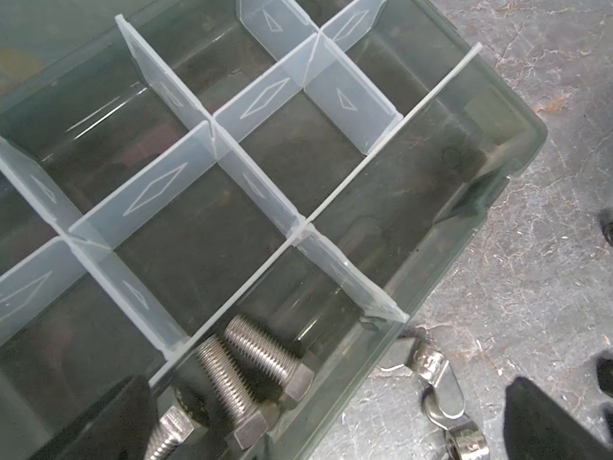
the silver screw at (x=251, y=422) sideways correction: Left 0.032m.
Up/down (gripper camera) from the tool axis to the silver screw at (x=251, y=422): Down.
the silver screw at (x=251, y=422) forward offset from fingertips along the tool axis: 0.042m.
